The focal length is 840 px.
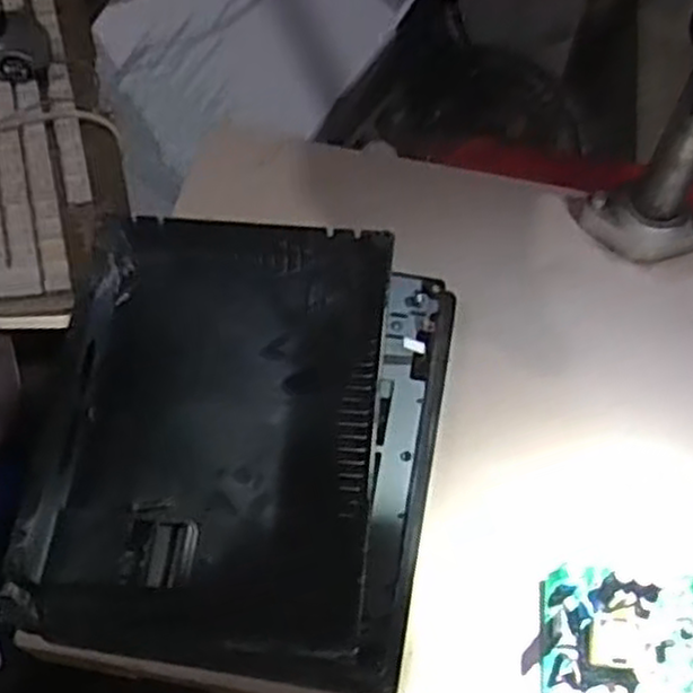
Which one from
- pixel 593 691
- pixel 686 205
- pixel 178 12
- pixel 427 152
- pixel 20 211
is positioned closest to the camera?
pixel 593 691

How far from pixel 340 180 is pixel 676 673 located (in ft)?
0.991

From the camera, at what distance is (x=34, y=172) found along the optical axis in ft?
2.094

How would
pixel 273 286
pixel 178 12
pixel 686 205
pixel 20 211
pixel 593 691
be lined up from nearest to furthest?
pixel 593 691 < pixel 273 286 < pixel 686 205 < pixel 20 211 < pixel 178 12

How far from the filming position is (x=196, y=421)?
0.368m

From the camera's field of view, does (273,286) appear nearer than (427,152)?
Yes

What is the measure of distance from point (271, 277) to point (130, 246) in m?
0.066

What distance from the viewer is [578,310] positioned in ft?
1.418

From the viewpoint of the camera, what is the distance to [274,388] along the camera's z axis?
374 millimetres

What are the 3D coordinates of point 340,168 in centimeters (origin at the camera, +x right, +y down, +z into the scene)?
(-0.3, -9.4, 48.0)

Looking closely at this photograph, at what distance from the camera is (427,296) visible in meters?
0.410

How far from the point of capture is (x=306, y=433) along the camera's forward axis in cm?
36.3

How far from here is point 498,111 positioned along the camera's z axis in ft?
3.011

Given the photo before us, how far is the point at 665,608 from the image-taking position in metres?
0.351

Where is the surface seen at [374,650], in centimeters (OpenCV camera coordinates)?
(1.1, 12.1, 32.3)

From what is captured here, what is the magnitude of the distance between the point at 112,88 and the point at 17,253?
9.55 inches

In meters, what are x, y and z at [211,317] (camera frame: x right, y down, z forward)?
(-0.061, -0.012, 0.394)

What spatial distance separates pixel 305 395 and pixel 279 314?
0.044 metres

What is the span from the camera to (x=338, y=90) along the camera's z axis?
2.553 feet

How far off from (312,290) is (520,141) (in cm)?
57.5

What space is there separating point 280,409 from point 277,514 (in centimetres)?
4.8

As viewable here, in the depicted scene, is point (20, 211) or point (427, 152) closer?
point (20, 211)
